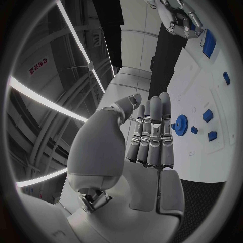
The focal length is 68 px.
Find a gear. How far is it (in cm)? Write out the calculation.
Pixel: (181, 123)
Endpoints: (181, 115), (181, 136)
Size in pixels = 136 - 115 = 21 px
Real size ≈ 5.6 cm
Depth = focal length · real size / size in pixels = 68 · 5.6 / 21 = 18.1 cm
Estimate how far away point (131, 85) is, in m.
1.915
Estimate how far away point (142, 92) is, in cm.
176.0
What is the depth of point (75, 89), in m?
1.851
